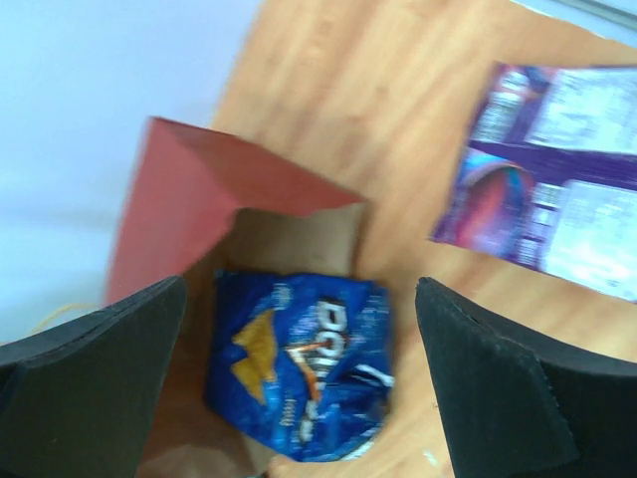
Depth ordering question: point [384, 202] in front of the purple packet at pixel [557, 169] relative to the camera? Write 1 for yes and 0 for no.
0
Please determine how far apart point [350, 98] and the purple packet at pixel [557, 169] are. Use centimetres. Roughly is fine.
about 22 cm
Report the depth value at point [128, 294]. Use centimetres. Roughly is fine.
about 39 cm
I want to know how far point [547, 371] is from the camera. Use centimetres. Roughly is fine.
about 7 cm
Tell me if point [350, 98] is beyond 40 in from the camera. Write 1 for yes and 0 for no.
0
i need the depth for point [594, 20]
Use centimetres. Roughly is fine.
about 24 cm
